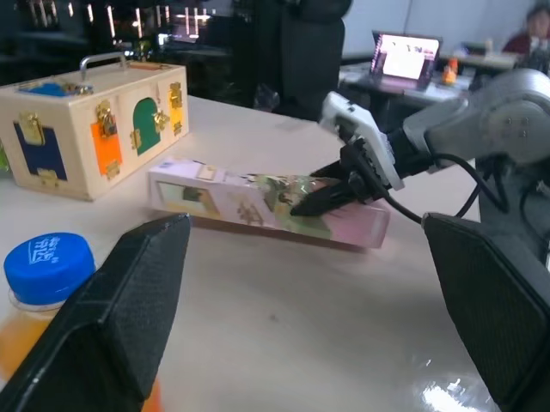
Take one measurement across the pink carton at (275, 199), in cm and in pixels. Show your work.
Actual size ≈ 25.4 cm
Opposite edges: (149, 177), (388, 220)
Size in the image = √((388 - 149)² + (220 - 177)²) = 243 px
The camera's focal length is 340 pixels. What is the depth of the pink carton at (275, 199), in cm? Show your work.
Distance from the camera = focal length × actual size / size in the image = 340 × 25.4 / 243 = 35.5 cm
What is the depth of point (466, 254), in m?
0.078
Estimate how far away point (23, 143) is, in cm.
40.8
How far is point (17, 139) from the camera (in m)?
0.407
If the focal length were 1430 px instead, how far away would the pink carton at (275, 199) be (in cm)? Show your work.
Distance from the camera = focal length × actual size / size in the image = 1430 × 25.4 / 243 = 149.5 cm
